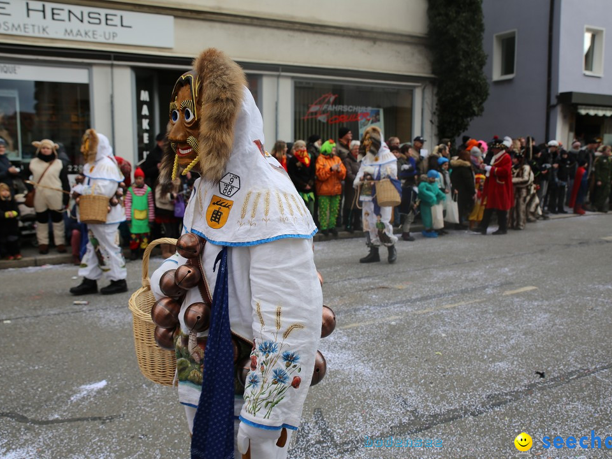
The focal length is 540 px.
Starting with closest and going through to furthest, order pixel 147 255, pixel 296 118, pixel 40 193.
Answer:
pixel 147 255 → pixel 40 193 → pixel 296 118

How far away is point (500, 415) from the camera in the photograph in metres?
3.63

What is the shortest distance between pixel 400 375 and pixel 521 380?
0.93 metres

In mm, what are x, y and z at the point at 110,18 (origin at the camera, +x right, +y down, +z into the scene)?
(-4170, -4513, 11613)

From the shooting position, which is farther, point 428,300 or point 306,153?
point 306,153

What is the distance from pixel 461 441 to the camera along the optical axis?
3338 mm

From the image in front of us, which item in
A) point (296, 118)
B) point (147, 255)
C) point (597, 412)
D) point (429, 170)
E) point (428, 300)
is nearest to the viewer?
point (147, 255)

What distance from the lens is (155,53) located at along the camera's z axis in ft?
39.8

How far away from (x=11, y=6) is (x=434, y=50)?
10877 millimetres

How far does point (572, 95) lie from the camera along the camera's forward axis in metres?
18.1

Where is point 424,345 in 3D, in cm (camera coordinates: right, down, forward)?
(110, 107, 495)

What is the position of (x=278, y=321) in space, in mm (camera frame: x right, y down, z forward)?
(-87, 289, 1693)

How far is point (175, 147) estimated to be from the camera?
2.06 m

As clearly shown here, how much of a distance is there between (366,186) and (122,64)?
669cm

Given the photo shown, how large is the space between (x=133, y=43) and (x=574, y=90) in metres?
15.0

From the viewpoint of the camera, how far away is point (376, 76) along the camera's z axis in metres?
15.0

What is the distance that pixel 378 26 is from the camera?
586 inches

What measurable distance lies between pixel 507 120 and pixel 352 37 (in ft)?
28.4

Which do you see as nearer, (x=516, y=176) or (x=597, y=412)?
(x=597, y=412)

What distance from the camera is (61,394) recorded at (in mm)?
4074

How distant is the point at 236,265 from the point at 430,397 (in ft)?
8.60

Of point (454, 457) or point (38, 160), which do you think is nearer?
point (454, 457)

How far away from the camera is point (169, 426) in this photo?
141 inches
